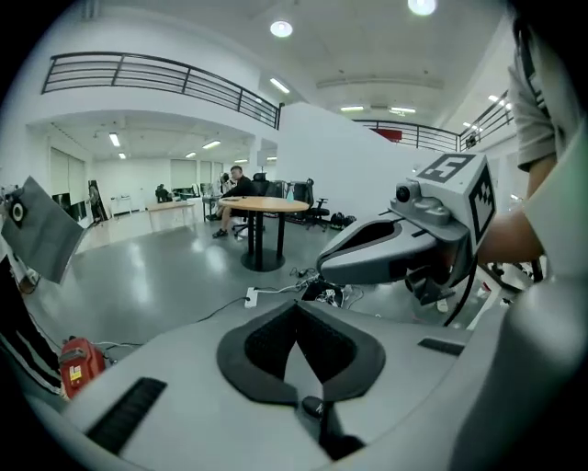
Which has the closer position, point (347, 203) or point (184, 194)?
point (347, 203)

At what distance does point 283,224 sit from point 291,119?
392.7cm

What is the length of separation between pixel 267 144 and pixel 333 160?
7.904 feet

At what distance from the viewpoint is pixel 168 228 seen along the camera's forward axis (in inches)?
98.07

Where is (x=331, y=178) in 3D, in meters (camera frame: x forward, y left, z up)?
(3.525, -1.000, 1.437)

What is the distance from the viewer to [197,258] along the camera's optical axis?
1.59 metres

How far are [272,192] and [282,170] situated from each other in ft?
3.08

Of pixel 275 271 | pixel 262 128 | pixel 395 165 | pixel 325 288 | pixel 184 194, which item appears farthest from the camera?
pixel 184 194

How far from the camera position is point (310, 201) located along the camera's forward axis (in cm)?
331.7

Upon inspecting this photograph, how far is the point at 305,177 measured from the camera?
385.8cm

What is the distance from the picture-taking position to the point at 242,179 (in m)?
2.22

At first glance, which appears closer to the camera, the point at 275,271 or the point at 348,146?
the point at 275,271

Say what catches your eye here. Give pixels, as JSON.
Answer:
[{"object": "vacuum cleaner", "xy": [78, 363]}]

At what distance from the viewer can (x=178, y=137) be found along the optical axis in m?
3.00

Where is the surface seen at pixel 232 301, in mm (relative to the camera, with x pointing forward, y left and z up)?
(1080, 527, -596)

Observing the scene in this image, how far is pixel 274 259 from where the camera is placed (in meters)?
1.83

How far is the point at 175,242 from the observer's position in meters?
1.93

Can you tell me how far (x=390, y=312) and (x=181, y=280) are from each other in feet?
6.90
